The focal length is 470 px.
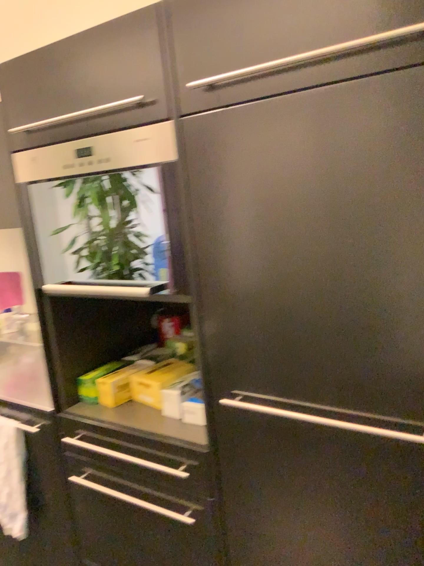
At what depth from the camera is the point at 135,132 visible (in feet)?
3.48

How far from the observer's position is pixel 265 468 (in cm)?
106

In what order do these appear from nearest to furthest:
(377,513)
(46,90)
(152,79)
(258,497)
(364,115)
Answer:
(364,115) → (377,513) → (152,79) → (258,497) → (46,90)

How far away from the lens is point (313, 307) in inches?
35.4

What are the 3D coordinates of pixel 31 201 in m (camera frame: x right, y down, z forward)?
(-0.52, -0.22, 1.34)

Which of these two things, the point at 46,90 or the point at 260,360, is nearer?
the point at 260,360

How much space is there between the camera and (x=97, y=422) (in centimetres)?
138

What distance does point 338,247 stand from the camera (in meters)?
0.85

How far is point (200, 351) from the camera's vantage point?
106 centimetres

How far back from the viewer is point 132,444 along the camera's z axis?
1.30m

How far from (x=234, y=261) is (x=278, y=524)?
61 centimetres

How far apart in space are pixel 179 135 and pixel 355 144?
37 cm

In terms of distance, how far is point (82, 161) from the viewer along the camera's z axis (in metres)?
1.19

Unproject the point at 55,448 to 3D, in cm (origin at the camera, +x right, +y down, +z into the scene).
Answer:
(-51, 56, 154)

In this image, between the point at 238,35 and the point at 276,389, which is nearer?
the point at 238,35

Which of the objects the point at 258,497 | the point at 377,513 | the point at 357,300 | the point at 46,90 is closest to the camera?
the point at 357,300

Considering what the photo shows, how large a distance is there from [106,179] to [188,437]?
68cm

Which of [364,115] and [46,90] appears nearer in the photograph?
[364,115]

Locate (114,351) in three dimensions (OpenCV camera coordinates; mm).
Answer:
(-324, 251, 1577)

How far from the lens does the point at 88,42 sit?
42.0 inches

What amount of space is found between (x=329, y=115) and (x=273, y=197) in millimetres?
175

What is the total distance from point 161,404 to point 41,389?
21.5 inches

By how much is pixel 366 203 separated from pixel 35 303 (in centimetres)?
184
